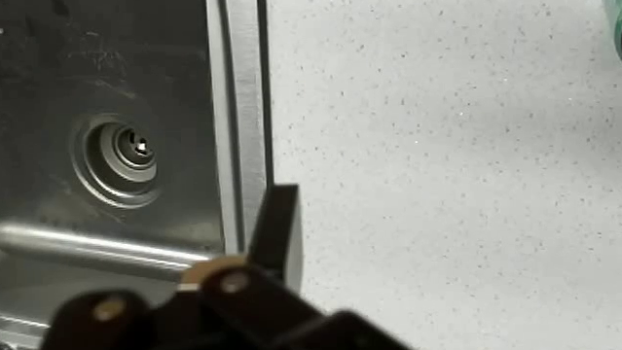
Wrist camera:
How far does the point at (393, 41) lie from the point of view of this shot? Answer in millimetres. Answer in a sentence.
In camera coordinates, the point at (393, 41) has a depth of 523 millimetres.
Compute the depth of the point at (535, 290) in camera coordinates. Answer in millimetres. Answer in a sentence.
The camera is separated from the point at (535, 290) by 576 millimetres.
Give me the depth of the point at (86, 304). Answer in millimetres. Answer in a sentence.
The z-distance from the camera to the point at (86, 304) is 111 millimetres.
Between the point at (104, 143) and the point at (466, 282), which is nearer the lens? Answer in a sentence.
Between the point at (466, 282) and the point at (104, 143), the one closer to the camera is the point at (466, 282).
